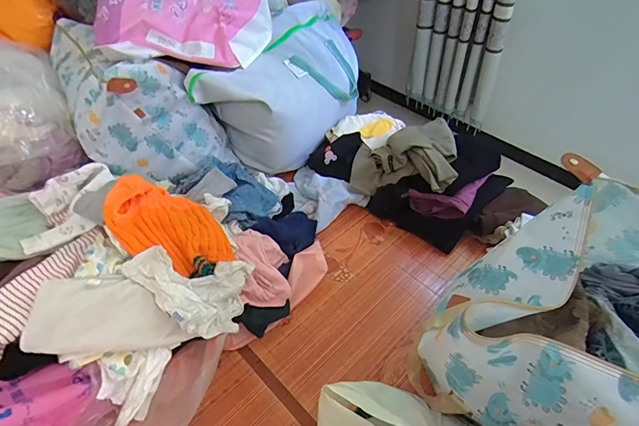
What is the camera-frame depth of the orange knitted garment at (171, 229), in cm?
78.7
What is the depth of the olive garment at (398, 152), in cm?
109.1
